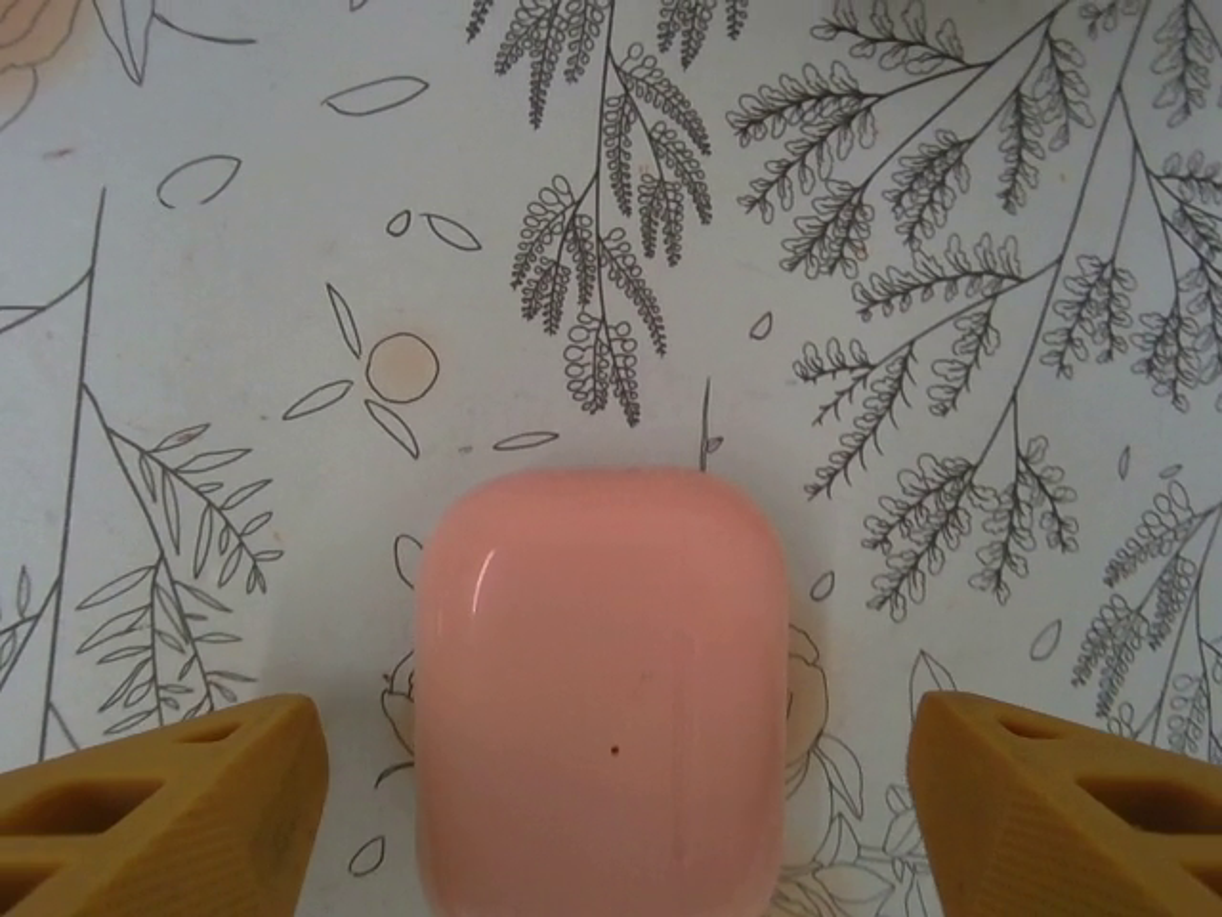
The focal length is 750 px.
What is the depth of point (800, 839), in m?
0.108
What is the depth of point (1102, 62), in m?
0.110
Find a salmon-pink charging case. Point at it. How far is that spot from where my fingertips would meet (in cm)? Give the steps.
Where the fingertips would meet: pixel (617, 731), depth ≈ 9.4 cm
Salmon-pink charging case: pixel (604, 610), depth ≈ 8.3 cm
Ahead = object depth − fingertip depth = 8.3 − 9.4 = -1.1 cm
Right of the fingertips ≈ -0.2 cm
Down from the fingertips ≈ -1.7 cm
Straight-line distance = √(ahead² + right² + down²) = √((-1.1)² + (-0.2)² + (-1.7)²) = 2.0 cm
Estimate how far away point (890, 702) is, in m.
0.110
